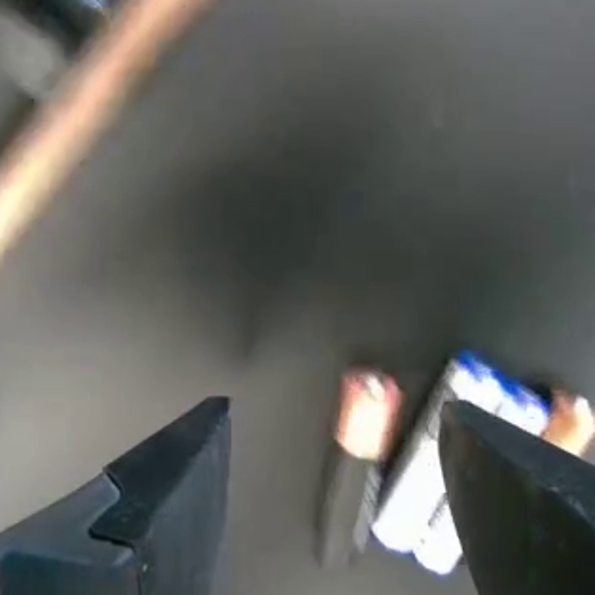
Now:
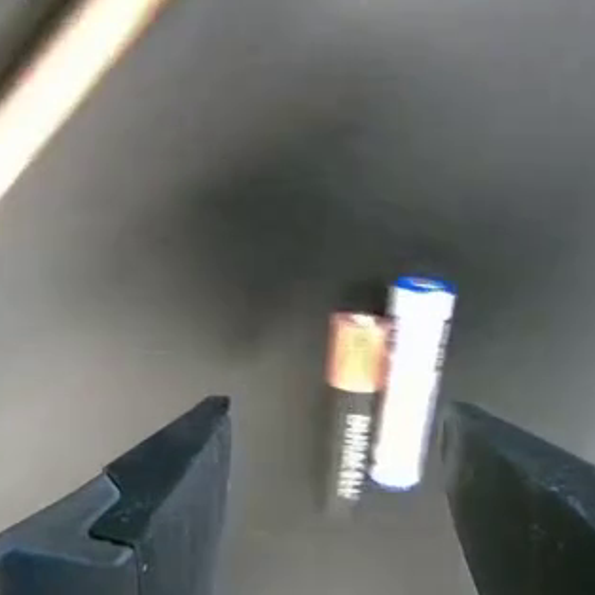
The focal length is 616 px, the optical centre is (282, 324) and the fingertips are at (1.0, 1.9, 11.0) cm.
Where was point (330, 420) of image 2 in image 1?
[334, 480]
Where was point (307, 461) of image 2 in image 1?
[309, 511]
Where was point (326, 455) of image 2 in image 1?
[328, 512]
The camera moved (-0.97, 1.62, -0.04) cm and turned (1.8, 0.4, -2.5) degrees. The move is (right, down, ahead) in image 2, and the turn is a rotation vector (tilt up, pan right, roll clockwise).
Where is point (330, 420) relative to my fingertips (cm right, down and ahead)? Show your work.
Same point in image 1: (334, 480)
Lens distortion: small
With the camera's turn undone = (334, 480) rotated by (-1.8, -0.4, 2.5) degrees = (323, 503)
Disparity in y = 503 − 420 = 83 px
Pixels from centre = 503 − 324 = 179 px
Depth = (focal length × move down − pixels from centre × move ahead) ÷ disparity = (616 × 1.62 − 179 × (-0.04)) ÷ 83 = (997.92 − (-7.16)) ÷ 83 = 1005.08 ÷ 83 = 12.1 cm
Right of the camera = (x − centre x) × depth ÷ focal length = (330 − 282) × 12.1 ÷ 616 = 0.9 cm
Down from the camera = (y − centre y) × depth ÷ focal length = (420 − 324) × 12.1 ÷ 616 = 1.9 cm
From the fingertips = (right, down, depth) − fingertips = (0.9, 1.9, 12.1) − (1.0, 1.9, 11.0) = (-0.1, 0.0, 1.1) cm
Is that point where the fingertips would close? maybe
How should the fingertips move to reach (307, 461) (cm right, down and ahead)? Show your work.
Same point in image 1: (309, 511)
Lens distortion: small
With the camera's turn undone = (309, 511) rotated by (-1.8, -0.4, 2.5) degrees = (296, 533)
Disparity in y = 533 − 461 = 72 px
Pixels from centre = 533 − 324 = 209 px
Depth = (focal length × move down − pixels from centre × move ahead) ÷ disparity = (616 × 1.62 − 209 × (-0.04)) ÷ 72 = (997.92 − (-8.36)) ÷ 72 = 1006.28 ÷ 72 = 14.0 cm
Right of the camera = (x − centre x) × depth ÷ focal length = (307 − 282) × 14.0 ÷ 616 = 0.6 cm
Down from the camera = (y − centre y) × depth ÷ focal length = (461 − 324) × 14.0 ÷ 616 = 3.1 cm
From the fingertips = (right, down, depth) − fingertips = (0.6, 3.1, 14.0) − (1.0, 1.9, 11.0) = (-0.4, 1.2, 3.0) cm
Is that point where the fingertips would close? no
